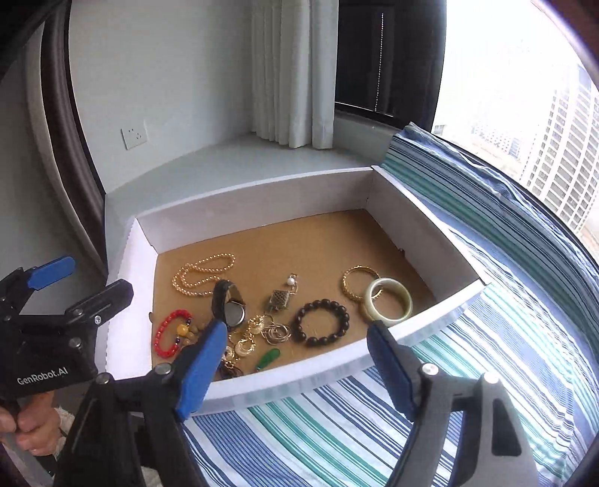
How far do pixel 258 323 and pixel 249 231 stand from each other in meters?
0.20

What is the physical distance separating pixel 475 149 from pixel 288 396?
0.81 m

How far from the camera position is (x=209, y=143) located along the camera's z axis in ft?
2.63

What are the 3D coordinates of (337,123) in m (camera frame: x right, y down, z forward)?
(0.143, -0.466, 0.679)

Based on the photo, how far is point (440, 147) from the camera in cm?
50.5

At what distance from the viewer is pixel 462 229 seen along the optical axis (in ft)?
1.49

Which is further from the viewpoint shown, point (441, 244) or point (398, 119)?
point (398, 119)

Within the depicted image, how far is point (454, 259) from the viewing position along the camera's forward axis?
0.908ft

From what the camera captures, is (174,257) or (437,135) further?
(437,135)

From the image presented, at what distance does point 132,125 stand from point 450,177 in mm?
1013

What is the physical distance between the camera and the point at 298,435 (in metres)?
0.21

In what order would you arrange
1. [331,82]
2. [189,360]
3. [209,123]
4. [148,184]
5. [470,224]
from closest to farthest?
1. [189,360]
2. [470,224]
3. [331,82]
4. [148,184]
5. [209,123]

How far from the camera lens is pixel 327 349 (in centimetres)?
28.3

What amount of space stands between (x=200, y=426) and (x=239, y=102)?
1017 millimetres

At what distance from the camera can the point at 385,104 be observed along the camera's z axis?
0.63 meters

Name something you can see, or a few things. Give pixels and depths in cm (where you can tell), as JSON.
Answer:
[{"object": "white box", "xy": [255, 195], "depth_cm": 38.7}, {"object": "blue-green striped cloth", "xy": [505, 337]}]

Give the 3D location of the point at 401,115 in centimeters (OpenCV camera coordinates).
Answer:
(35.6, -48.4, 60.4)

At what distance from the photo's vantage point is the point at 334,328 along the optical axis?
0.988 feet
